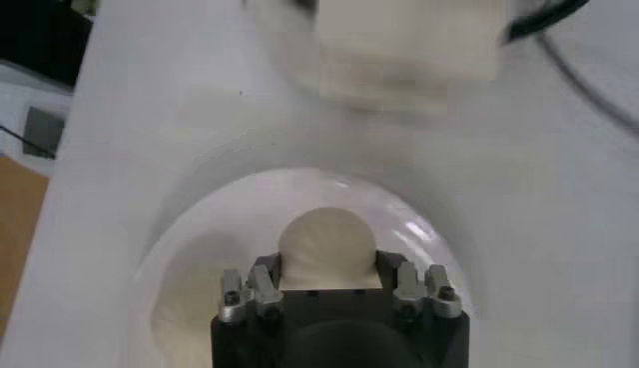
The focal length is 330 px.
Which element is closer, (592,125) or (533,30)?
(533,30)

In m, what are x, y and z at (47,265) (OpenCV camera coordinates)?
(-0.258, 0.071, 0.306)

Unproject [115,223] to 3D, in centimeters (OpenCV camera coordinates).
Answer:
(-19.8, 3.2, 31.3)

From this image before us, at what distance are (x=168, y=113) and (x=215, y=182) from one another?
84 mm

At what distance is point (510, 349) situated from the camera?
12.55 inches

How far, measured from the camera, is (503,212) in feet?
1.091

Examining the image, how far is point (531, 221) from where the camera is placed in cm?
33.3

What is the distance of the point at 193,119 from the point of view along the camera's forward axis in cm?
32.6

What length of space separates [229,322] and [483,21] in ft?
0.556

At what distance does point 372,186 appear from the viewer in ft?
0.984

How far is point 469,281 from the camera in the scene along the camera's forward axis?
1.061ft

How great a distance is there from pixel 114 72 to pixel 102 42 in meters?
0.034

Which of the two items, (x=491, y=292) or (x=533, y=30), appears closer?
(x=533, y=30)

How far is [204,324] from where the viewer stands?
10.24 inches

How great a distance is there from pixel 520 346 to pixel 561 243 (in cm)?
11.1

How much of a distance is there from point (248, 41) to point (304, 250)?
9.04 inches

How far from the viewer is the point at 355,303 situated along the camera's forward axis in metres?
0.163

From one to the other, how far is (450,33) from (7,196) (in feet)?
4.492

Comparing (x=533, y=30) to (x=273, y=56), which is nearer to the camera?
(x=533, y=30)

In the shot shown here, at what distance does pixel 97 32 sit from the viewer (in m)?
0.329

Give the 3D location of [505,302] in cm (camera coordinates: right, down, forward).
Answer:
(18.2, 11.1, 32.3)
